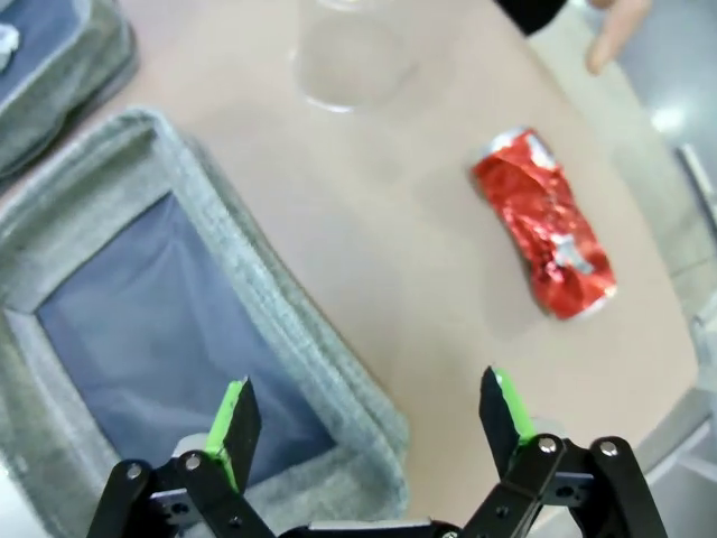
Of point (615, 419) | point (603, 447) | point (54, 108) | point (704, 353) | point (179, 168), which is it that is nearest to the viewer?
point (603, 447)

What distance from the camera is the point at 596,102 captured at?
122.6cm

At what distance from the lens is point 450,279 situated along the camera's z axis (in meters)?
0.272

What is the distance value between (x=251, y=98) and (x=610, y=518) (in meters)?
0.309

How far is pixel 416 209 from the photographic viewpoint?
27.4 cm

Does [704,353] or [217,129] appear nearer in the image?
[217,129]

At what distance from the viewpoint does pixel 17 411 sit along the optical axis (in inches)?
8.17

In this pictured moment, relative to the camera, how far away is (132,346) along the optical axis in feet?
0.839

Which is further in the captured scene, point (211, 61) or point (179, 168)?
point (211, 61)

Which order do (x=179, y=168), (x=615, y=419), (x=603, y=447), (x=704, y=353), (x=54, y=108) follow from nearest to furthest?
(x=603, y=447) → (x=179, y=168) → (x=54, y=108) → (x=615, y=419) → (x=704, y=353)

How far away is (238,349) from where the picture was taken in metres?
0.258

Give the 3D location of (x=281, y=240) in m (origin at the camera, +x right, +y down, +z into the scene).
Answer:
(-0.050, -0.026, 0.270)

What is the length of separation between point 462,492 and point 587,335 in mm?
150

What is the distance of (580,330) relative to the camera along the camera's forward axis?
27.4 cm

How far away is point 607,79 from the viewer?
48.48 inches

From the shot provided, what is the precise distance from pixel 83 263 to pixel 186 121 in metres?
0.131

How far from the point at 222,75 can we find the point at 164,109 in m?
0.052

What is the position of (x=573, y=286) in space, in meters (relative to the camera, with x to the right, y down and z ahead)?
(0.135, 0.004, 0.232)

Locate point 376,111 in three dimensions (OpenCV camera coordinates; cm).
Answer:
(1.4, -12.0, 27.6)

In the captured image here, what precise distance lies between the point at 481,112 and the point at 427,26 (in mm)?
86

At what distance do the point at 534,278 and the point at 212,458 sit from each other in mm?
231

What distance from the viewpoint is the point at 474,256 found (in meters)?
0.274
